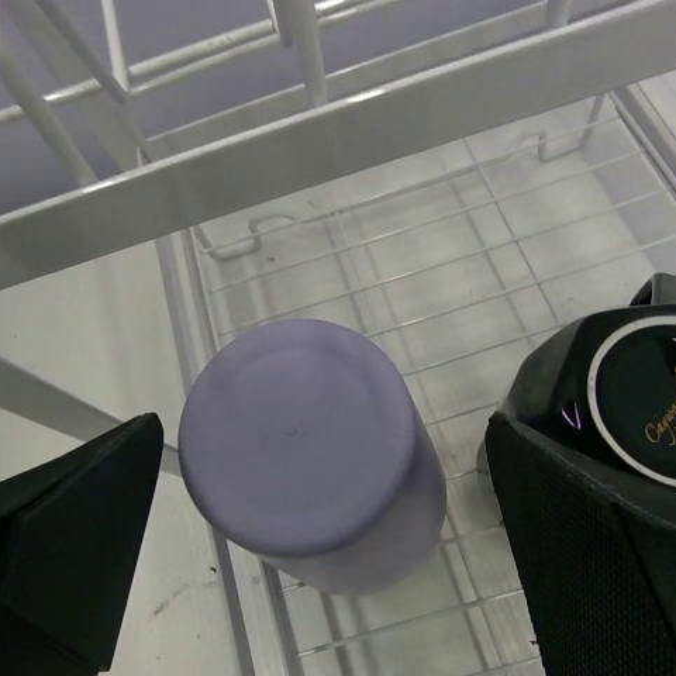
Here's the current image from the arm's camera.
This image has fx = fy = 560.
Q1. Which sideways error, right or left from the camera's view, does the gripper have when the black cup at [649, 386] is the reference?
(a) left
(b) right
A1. a

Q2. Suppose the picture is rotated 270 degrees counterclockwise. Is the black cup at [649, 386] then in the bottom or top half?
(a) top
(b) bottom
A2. b

